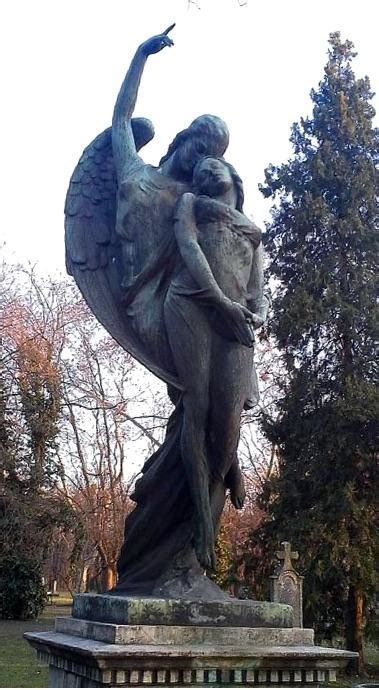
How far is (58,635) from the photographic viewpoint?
4.79 metres

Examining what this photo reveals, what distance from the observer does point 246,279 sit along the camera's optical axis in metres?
5.06

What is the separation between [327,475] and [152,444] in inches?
346

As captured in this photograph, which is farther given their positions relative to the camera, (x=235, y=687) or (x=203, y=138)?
(x=203, y=138)

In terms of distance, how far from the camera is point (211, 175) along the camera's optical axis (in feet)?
16.6

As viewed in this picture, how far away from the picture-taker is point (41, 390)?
2777 cm

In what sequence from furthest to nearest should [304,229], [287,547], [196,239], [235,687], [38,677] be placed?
1. [304,229]
2. [287,547]
3. [38,677]
4. [196,239]
5. [235,687]

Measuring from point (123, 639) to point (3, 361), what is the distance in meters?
24.3

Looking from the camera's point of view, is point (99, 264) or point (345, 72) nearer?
point (99, 264)

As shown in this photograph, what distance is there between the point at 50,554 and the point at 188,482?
28.4m

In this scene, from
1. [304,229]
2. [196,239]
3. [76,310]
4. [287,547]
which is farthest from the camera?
[76,310]

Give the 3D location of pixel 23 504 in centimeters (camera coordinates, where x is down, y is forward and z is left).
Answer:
(515, 2689, 536)

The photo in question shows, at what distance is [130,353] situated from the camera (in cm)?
519

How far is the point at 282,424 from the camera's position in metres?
22.1

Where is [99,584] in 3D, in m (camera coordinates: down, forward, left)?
(11.66, 40.56, 4.38)

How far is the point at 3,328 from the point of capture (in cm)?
2784

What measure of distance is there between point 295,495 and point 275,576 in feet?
7.80

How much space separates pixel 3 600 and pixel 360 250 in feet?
56.1

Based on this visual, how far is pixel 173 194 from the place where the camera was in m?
5.35

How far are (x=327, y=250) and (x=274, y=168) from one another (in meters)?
3.20

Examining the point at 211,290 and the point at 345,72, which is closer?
the point at 211,290

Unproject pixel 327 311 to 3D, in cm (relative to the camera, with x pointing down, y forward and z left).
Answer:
(-88, 2178, -361)

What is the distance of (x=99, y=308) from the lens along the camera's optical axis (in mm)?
5414
